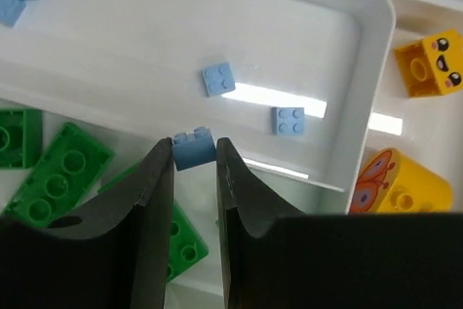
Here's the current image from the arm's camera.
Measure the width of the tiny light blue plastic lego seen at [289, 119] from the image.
1.7 centimeters
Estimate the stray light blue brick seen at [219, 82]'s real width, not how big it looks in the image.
1.6 centimeters
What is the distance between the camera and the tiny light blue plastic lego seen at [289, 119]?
21.5 centimeters
